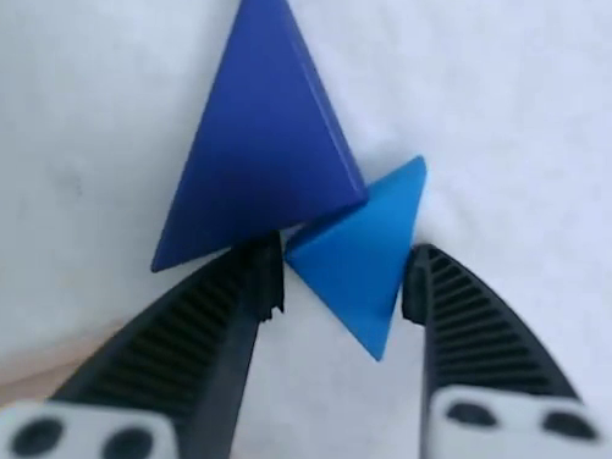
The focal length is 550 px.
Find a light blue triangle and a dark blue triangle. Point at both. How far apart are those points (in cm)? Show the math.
Light blue triangle: at (364, 245), depth ≈ 11.8 cm
Dark blue triangle: at (265, 128), depth ≈ 11.2 cm
Gap in the image plane ≈ 3.2 cm
Depth gap = 11.8 − 11.2 = 0.6 cm
Total distance = √(gap in the image plane² + depth gap²) = √(3.2² + 0.6²) = 3.3 cm
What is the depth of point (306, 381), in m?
0.142
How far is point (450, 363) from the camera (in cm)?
8.8
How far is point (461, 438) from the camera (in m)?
0.072
